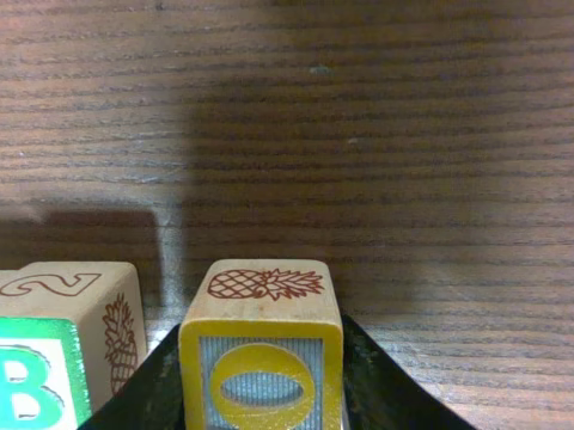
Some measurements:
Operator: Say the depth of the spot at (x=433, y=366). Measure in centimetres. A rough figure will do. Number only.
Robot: 10
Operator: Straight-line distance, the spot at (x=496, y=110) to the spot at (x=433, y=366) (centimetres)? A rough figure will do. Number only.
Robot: 6
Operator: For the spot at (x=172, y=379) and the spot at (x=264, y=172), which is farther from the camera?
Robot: spot at (x=264, y=172)
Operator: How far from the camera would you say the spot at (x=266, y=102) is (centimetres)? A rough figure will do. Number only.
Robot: 9
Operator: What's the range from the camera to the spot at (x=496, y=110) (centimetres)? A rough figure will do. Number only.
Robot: 9
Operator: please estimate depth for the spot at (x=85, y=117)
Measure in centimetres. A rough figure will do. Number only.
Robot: 9
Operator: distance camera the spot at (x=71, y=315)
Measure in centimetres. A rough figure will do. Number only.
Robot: 7
